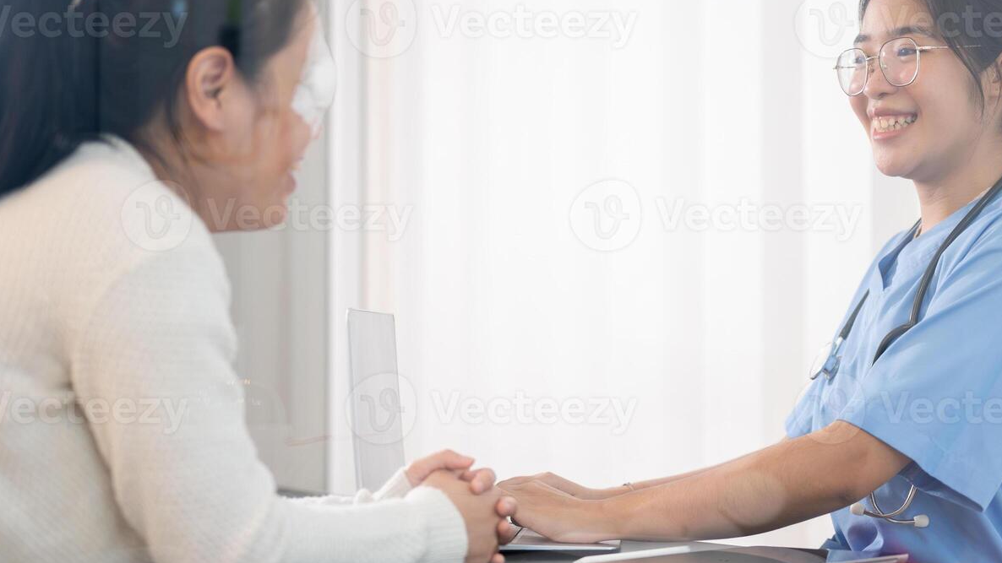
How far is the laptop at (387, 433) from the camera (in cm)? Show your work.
Edges: (349, 308), (594, 554)
Real size ~ 37.9 cm
Apparent size = sqrt((594 - 349)**2 + (554 - 308)**2) = 347 px
Focal length ~ 1160 px
Depth = focal length * real size / apparent size = 1160 * 37.9 / 347 = 126.7 cm
